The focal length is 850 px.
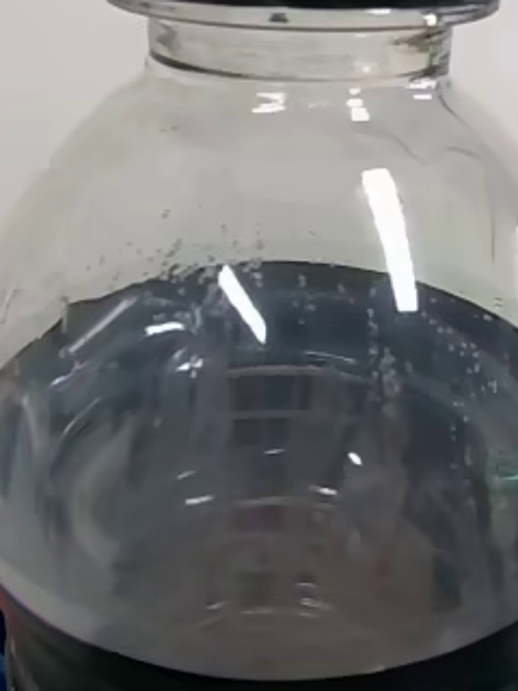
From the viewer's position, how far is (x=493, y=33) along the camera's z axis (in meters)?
0.504

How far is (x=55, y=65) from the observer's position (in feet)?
1.255

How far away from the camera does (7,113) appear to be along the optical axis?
38.0cm

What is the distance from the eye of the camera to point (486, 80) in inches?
20.33

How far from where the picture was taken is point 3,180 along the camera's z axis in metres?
0.391

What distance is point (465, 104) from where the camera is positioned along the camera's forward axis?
50.1cm
